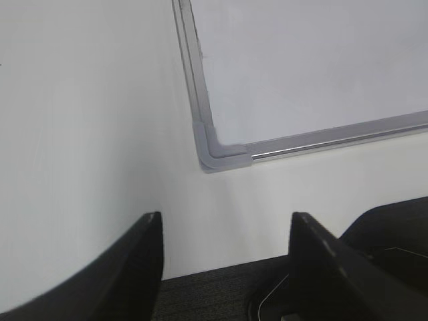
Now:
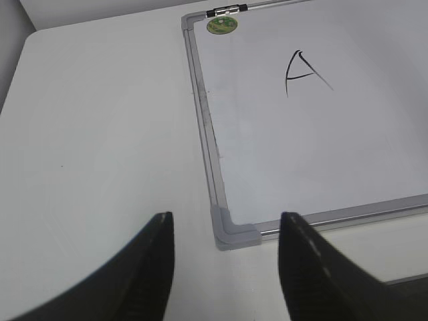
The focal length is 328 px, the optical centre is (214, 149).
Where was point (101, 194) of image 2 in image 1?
[55, 104]
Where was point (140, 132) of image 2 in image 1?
[96, 16]
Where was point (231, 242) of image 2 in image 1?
[217, 166]
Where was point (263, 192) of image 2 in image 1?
[256, 105]
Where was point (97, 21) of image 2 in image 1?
out of view
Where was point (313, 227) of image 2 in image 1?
[311, 147]
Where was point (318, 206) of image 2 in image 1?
[319, 123]
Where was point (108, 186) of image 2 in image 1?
[62, 92]
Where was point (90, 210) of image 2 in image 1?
[45, 124]
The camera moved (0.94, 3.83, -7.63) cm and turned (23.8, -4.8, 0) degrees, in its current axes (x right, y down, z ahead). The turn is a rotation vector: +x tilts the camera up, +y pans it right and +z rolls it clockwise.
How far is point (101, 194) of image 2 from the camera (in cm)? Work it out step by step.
Match in image 1: (55, 104)
Lens distortion: small
With the camera's turn undone = (55, 104) rotated by (-23.8, 4.8, 0) degrees = (84, 242)
Parallax in y = 242 - 194 = 48 px
Pixels from centre = 242 - 149 = 93 px
Depth = (focal length * move down - pixels from centre * move ahead) / parallax = (328 * 3.83 - 93 * (-7.63)) / 48 = (1256.24 - (-709.59)) / 48 = 1965.83 / 48 = 41.0 cm
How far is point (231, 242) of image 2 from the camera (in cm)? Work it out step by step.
Match in image 1: (217, 166)
Lens distortion: small
With the camera's turn undone = (217, 166) rotated by (-23.8, 4.8, 0) degrees = (247, 315)
Parallax in y = 315 - 242 = 73 px
Pixels from centre = 315 - 149 = 166 px
Depth = (focal length * move down - pixels from centre * move ahead) / parallax = (328 * 3.83 - 166 * (-7.63)) / 73 = (1256.24 - (-1266.58)) / 73 = 2522.82 / 73 = 34.6 cm
